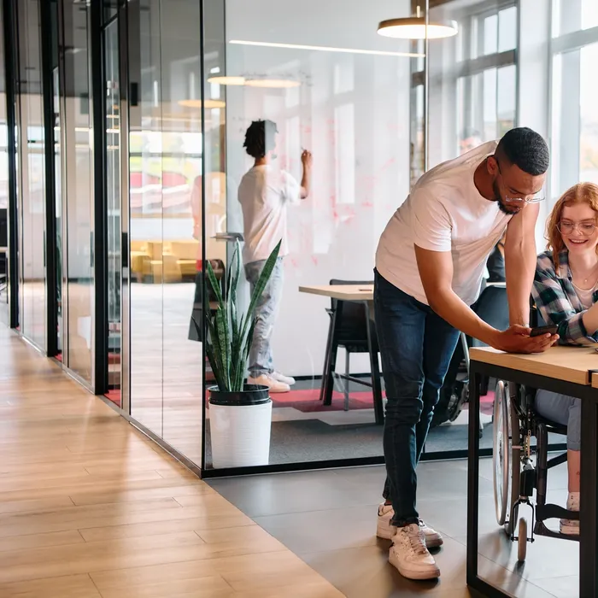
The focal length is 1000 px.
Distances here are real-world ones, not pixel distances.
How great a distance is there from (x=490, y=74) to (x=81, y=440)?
108 inches

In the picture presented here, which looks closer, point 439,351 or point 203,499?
point 439,351

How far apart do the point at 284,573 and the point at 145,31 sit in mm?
3215

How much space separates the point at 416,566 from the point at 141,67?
3.31 m

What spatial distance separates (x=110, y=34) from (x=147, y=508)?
340cm

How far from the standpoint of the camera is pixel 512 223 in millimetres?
3117

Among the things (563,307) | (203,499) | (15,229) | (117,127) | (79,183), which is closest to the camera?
(563,307)

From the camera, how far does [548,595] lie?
9.59 ft

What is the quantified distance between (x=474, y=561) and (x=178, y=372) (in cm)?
220

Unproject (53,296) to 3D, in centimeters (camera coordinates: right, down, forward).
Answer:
(-211, -3, 859)

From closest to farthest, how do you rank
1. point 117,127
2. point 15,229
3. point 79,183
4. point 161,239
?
point 161,239
point 117,127
point 79,183
point 15,229

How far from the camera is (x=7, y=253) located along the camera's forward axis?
12.2 metres

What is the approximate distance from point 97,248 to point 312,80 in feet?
8.59

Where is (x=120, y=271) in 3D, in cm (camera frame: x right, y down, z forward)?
(-108, -17, 607)

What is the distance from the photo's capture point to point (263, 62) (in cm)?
437

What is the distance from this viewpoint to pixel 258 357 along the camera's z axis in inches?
177

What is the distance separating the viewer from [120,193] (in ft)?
19.8

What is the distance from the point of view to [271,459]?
4.49m

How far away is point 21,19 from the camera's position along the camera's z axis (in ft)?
32.5

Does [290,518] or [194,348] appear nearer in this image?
[290,518]

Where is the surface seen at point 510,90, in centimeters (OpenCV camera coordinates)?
(99, -98, 471)

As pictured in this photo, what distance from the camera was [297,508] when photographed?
3.90 metres

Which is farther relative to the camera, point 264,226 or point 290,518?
point 264,226
